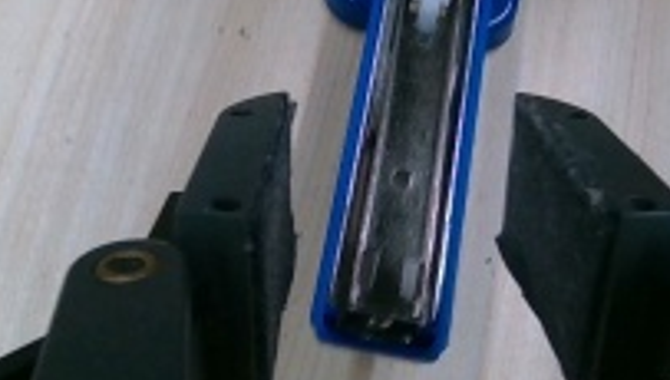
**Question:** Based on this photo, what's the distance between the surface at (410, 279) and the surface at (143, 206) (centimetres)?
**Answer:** My estimate is 7 centimetres.

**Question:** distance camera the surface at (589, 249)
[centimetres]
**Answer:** I'd say 7 centimetres.

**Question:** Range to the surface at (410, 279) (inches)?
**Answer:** The camera is 5 inches from the surface at (410, 279).

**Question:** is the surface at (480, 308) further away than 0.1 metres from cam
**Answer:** Yes.

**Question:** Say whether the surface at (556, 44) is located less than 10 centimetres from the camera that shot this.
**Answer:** No.

